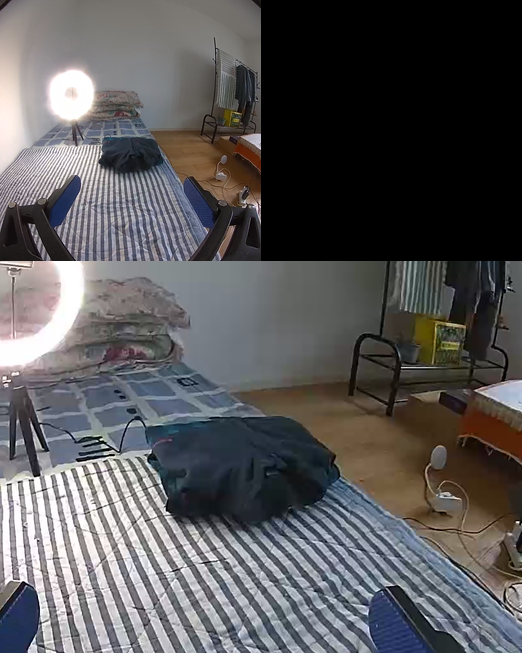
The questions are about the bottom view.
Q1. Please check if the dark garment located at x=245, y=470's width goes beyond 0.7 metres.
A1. no

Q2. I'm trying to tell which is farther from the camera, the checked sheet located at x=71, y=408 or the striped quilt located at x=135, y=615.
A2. the checked sheet

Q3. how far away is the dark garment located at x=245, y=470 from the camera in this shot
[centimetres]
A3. 63.9 centimetres

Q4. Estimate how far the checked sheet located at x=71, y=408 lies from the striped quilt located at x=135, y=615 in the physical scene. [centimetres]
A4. 75.6 centimetres

